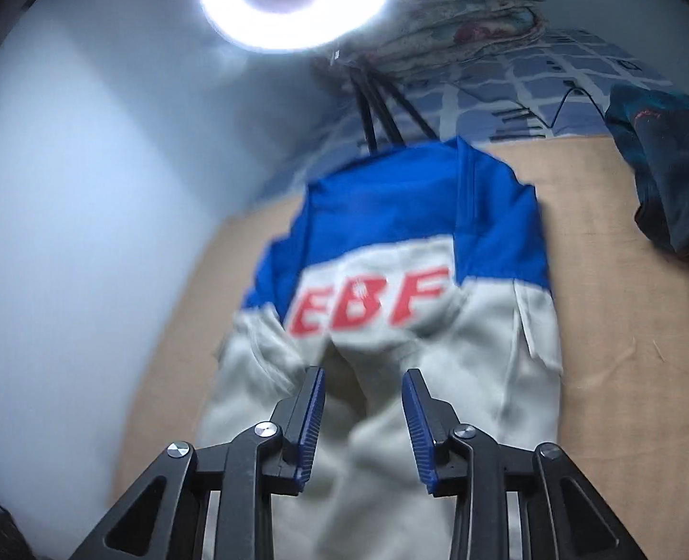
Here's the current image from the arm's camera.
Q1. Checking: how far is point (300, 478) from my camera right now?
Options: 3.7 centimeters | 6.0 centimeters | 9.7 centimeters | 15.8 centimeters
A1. 6.0 centimeters

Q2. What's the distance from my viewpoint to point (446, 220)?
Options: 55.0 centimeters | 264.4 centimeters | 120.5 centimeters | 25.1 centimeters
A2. 25.1 centimeters

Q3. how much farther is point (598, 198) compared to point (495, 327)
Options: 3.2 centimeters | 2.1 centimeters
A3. 3.2 centimeters

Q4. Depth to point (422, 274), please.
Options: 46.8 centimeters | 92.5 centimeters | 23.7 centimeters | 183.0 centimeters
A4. 23.7 centimeters

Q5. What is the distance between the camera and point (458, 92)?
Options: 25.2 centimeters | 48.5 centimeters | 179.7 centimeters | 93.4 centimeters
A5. 48.5 centimeters

